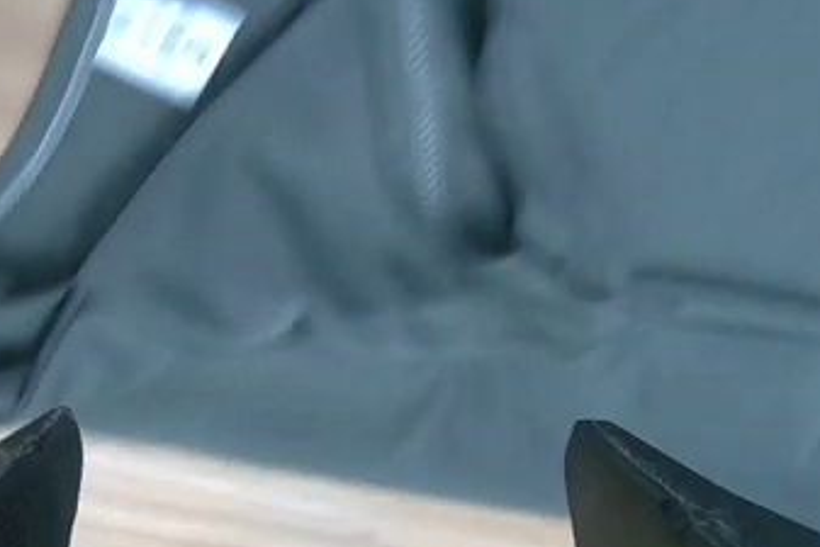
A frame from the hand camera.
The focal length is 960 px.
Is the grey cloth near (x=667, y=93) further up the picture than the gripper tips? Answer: yes
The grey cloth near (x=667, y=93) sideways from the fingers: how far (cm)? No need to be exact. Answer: right: 11 cm
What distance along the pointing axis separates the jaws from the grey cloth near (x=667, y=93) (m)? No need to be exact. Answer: 0.17 m
